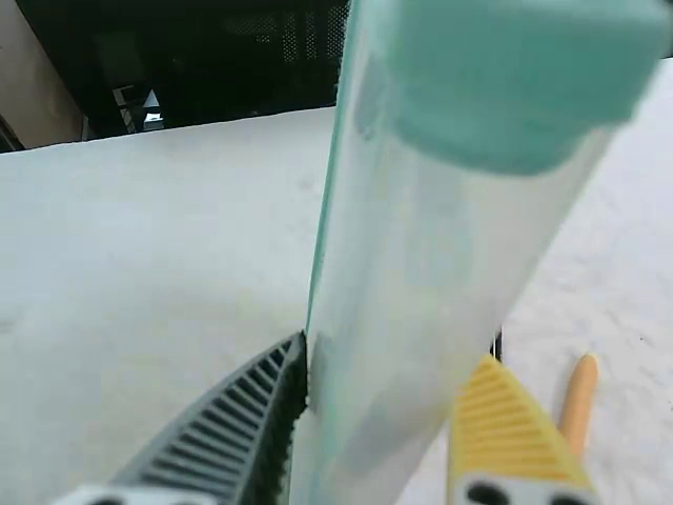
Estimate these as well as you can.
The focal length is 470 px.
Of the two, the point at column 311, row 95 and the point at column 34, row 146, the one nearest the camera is the point at column 311, row 95.
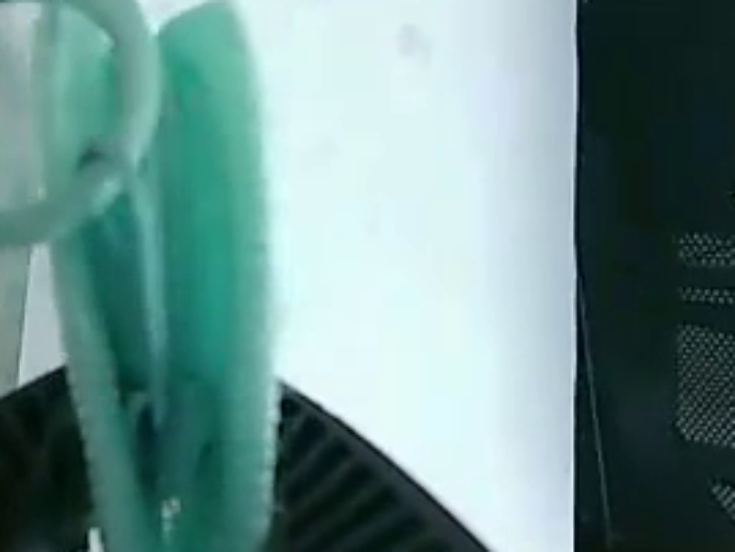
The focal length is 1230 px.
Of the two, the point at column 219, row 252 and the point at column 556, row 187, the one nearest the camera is the point at column 219, row 252.
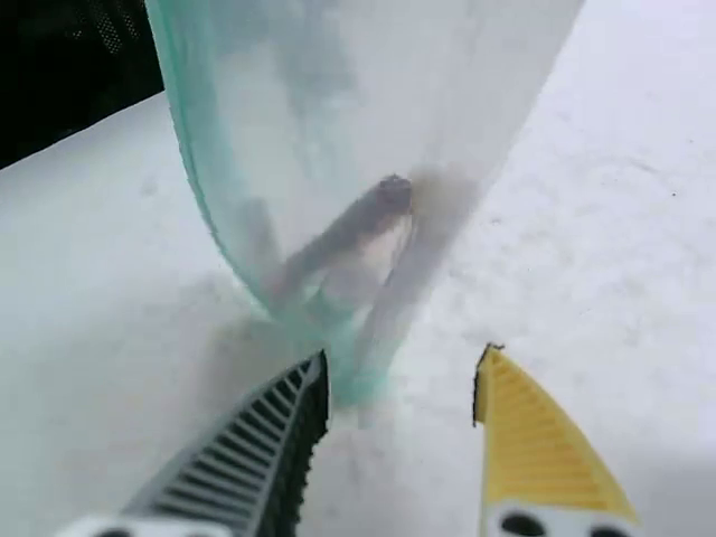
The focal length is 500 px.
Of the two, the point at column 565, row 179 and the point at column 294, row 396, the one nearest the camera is the point at column 294, row 396.
